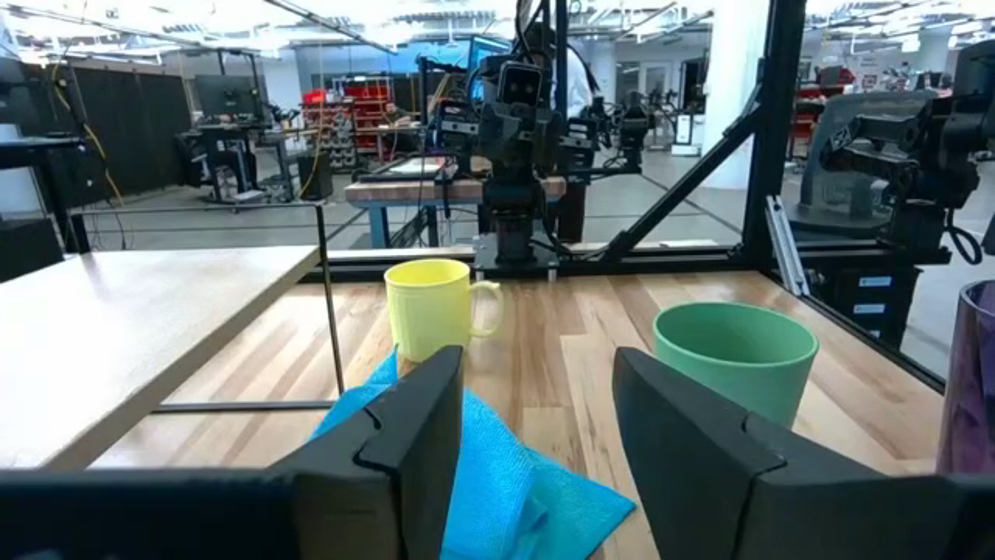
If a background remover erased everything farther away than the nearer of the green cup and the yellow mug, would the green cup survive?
yes
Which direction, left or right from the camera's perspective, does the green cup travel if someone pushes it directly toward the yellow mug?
left
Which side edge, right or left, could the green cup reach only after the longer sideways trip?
left
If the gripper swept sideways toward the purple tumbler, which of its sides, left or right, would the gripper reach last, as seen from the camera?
right
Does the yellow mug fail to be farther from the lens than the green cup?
no
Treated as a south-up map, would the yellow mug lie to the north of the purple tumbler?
no
